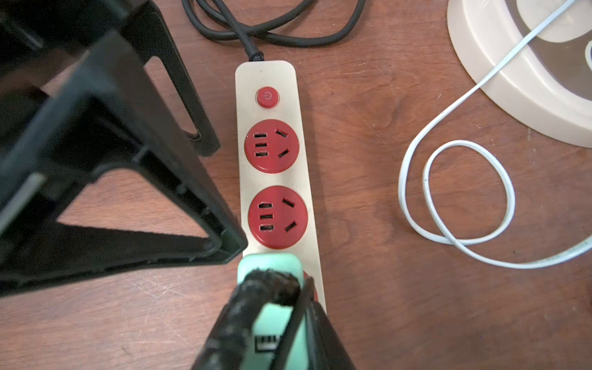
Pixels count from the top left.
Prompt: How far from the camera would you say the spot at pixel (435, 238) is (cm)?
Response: about 17.7 cm

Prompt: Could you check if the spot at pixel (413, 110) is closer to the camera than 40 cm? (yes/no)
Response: yes

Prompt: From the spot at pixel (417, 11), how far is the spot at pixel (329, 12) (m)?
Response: about 0.084 m

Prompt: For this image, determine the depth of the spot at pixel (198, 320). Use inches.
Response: about 5.7 in

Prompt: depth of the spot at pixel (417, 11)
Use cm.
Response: about 23.4 cm

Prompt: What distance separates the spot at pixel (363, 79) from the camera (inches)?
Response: about 8.1 in

